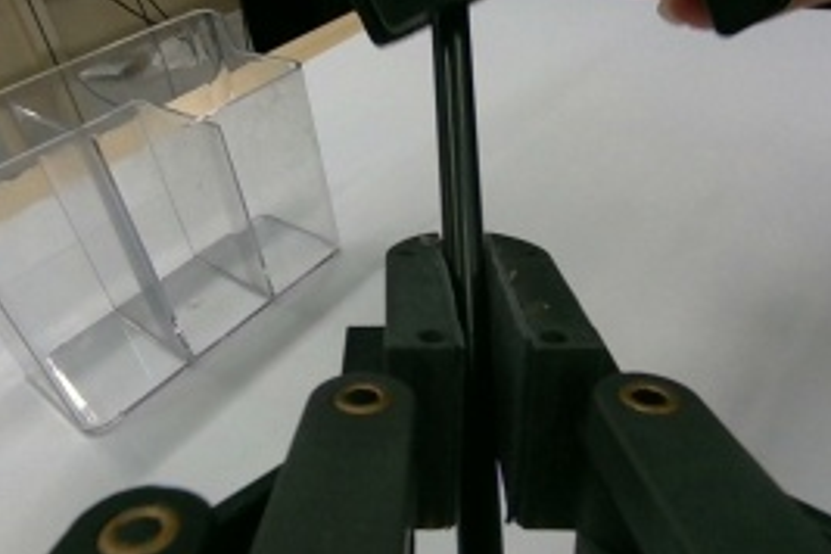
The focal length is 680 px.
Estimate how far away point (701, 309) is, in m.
0.243
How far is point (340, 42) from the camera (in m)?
0.583
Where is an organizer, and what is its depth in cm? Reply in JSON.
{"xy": [119, 188], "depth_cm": 20.8}
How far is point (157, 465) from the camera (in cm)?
21.8
